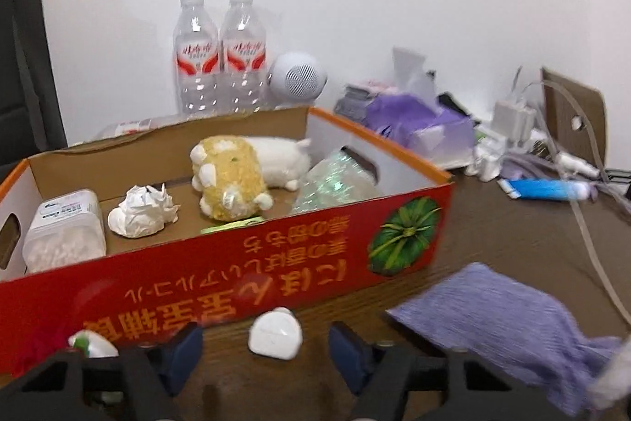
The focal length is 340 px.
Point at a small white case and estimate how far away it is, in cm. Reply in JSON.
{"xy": [275, 339], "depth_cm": 17.6}
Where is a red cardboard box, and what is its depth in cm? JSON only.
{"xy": [314, 267], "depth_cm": 19.1}
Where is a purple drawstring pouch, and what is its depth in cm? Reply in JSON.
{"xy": [511, 336], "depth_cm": 13.3}
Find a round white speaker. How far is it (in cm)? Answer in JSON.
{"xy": [298, 81], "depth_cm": 42.9}
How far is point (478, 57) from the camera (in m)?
0.55
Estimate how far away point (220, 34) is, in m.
0.39
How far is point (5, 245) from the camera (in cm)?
21.8
